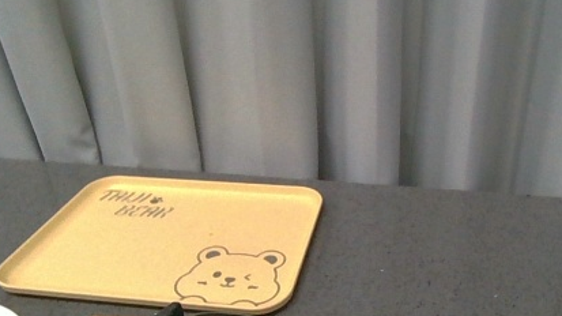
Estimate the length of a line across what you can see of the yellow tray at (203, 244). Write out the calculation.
True size ≈ 30.7 cm
Edge pixels: (32, 235), (305, 251)
Size in the image = √((305 - 32)² + (251 - 235)²) = 273 px
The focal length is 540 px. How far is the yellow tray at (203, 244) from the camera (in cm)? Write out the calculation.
Distance from the camera = focal length × true size / size in the image = 540 × 30.7 / 273 = 60.7 cm
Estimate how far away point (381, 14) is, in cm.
61.8
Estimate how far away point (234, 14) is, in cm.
62.1
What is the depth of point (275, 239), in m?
0.605
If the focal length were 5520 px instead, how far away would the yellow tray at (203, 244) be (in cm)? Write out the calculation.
Distance from the camera = focal length × true size / size in the image = 5520 × 30.7 / 273 = 620.7 cm
